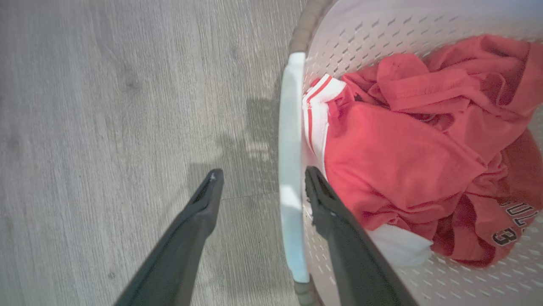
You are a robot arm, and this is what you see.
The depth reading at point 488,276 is 16.4 cm.
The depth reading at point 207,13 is 26.2 cm.
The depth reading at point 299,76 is 9.9 cm.
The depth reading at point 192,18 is 26.2 cm.
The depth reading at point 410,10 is 13.9 cm.
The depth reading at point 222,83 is 26.1 cm.
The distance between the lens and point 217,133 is 26.2 cm.
